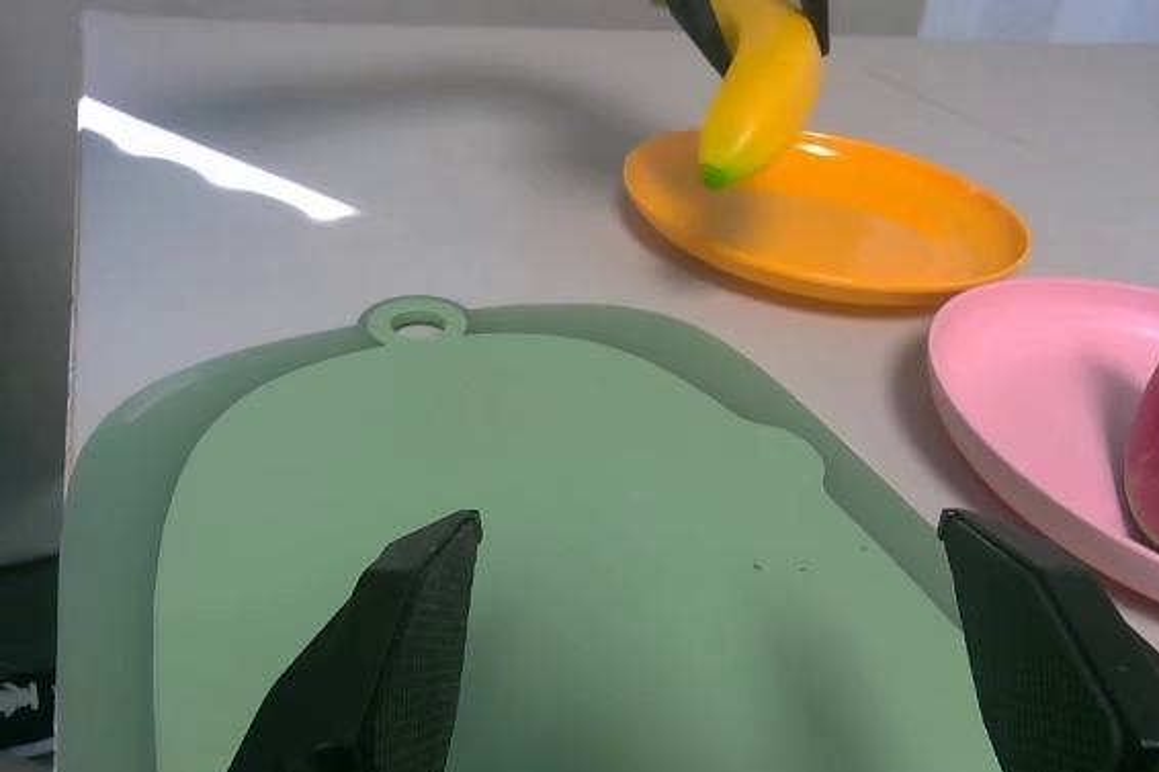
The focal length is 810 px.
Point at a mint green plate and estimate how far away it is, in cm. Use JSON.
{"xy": [717, 684], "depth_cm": 19.5}
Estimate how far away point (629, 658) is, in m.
0.20
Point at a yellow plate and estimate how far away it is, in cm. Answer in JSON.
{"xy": [852, 220], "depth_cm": 42.6}
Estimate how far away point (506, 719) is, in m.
0.18
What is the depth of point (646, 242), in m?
0.38
